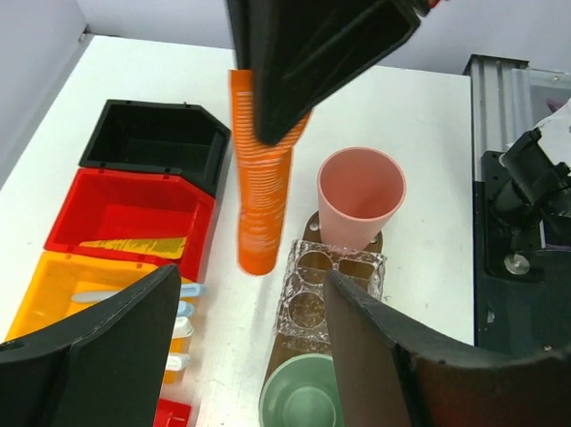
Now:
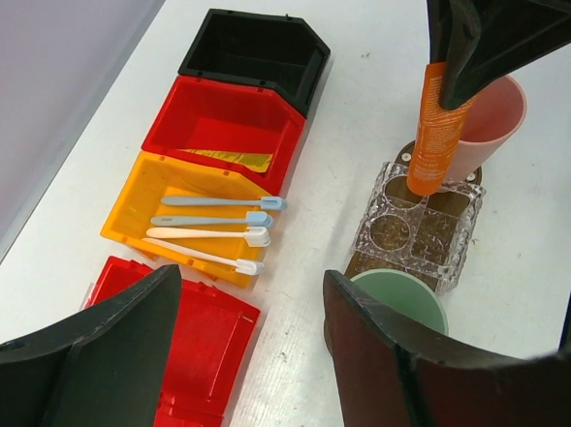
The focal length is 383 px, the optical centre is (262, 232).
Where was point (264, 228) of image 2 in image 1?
[185, 318]
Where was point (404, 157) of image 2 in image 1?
[312, 227]
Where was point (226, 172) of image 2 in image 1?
[139, 265]
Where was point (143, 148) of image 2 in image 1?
[46, 248]
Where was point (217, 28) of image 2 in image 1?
[117, 118]
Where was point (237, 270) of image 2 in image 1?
hidden
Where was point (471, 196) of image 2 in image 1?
[375, 264]
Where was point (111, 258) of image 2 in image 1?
hidden
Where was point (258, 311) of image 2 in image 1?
[189, 407]
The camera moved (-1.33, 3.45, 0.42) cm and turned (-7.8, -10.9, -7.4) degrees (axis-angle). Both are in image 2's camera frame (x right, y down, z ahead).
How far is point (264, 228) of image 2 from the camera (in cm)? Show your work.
In image 1: (185, 318)
Lens distortion: small
Corrected for the turn = (185, 318) rotated by (7.8, 10.9, 7.4) degrees = (253, 258)
Disparity in y = 258 - 228 = 30 px
Pixels from centre = 258 - 232 = 26 px
Depth = (focal length * move down - pixels from centre * move ahead) / disparity = (383 * 3.45 - 26 * 0.42) / 30 = (1321.35 - 10.92) / 30 = 1310.43 / 30 = 43.7 cm
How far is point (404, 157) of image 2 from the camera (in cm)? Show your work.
In image 1: (312, 227)
Lens distortion: small
Corrected for the turn = (312, 227) rotated by (7.8, 10.9, 7.4) degrees = (394, 185)
Disparity in y = 185 - 157 = 28 px
Pixels from centre = 185 - 232 = -47 px
Depth = (focal length * move down - pixels from centre * move ahead) / disparity = (383 * 3.45 - (-47) * 0.42) / 28 = (1321.35 - (-19.74)) / 28 = 1341.09 / 28 = 47.9 cm
